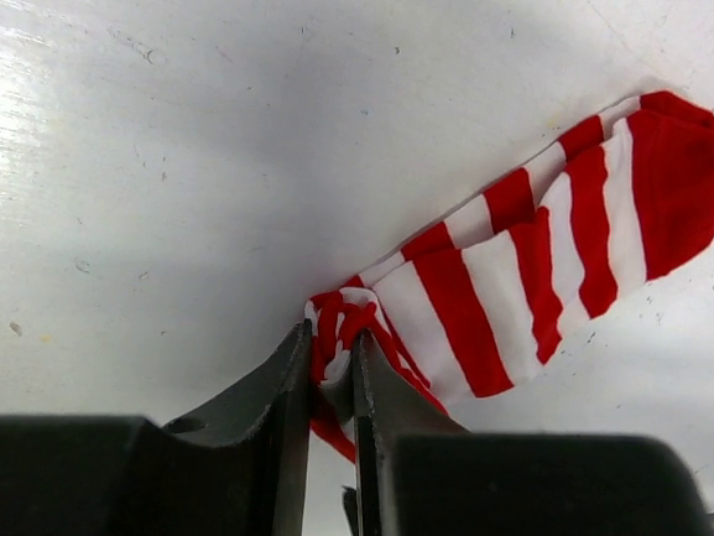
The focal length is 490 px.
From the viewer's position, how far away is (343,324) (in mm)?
146

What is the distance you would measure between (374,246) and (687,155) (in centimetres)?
11.5

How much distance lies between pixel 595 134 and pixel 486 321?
0.071 metres

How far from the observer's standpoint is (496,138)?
0.491ft

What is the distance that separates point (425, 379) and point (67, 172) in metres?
0.129

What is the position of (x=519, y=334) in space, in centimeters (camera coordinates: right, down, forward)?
(5.8, 2.4, 17.2)

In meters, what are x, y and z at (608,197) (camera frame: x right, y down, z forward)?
(0.086, -0.024, 0.167)

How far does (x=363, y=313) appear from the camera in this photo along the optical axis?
148 millimetres

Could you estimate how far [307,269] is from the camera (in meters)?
0.148

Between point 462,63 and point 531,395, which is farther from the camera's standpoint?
point 531,395

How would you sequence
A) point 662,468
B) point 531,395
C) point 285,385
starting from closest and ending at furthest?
point 662,468 → point 285,385 → point 531,395

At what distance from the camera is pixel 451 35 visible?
0.421 feet

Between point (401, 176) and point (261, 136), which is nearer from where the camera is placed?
point (261, 136)

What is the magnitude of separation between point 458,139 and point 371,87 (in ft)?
0.108

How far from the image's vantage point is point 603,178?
161 millimetres

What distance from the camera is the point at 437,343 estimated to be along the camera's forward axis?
0.169m

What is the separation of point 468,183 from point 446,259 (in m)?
0.025

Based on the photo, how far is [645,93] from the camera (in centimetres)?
16.3

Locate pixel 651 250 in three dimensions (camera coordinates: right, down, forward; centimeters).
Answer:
(11.5, -0.7, 18.8)

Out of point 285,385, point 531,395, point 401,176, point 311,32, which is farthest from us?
point 531,395

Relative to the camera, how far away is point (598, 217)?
16.9 centimetres

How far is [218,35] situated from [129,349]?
88 mm

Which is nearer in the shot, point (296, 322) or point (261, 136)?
point (261, 136)
